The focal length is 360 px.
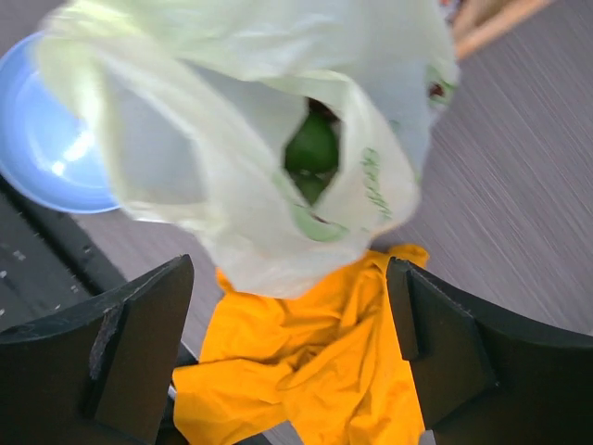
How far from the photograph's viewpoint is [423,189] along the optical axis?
0.447 meters

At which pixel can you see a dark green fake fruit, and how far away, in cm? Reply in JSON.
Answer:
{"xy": [311, 148], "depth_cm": 37.0}

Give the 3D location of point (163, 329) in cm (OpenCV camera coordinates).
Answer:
(-4.4, 3.5, 11.7)

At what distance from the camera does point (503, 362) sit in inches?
2.74

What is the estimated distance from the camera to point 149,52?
5.52 inches

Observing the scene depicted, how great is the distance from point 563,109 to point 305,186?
356 mm

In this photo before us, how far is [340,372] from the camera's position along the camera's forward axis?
0.399m

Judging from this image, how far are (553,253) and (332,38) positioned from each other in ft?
1.396

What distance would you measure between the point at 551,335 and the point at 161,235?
406 mm

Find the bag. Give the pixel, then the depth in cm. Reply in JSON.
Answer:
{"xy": [259, 139], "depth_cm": 16.8}

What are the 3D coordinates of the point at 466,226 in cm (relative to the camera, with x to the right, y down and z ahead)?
(21.2, 0.6, 45.5)

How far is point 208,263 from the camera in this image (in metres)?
0.426

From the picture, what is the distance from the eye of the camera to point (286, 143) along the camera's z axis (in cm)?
36.2

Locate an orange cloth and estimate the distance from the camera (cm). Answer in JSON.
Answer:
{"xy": [306, 371], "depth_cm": 39.8}

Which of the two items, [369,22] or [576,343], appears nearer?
[576,343]

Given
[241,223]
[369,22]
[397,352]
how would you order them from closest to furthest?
1. [241,223]
2. [369,22]
3. [397,352]

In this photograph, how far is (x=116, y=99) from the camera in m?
0.171

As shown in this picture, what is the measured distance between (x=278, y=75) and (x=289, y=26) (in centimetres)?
2.7

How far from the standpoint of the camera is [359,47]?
248 mm

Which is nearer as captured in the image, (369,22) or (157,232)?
(369,22)
